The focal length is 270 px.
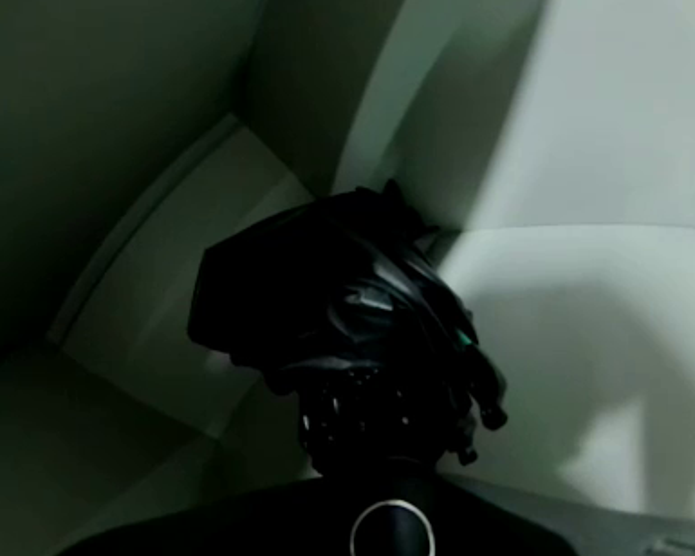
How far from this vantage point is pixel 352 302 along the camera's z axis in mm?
87

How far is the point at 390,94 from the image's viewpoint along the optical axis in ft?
0.496

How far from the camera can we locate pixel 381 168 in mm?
203

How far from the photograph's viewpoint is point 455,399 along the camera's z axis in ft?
0.284

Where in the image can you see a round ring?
(392,542)

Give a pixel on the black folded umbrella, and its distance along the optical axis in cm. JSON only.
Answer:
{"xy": [338, 322], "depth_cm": 8.7}
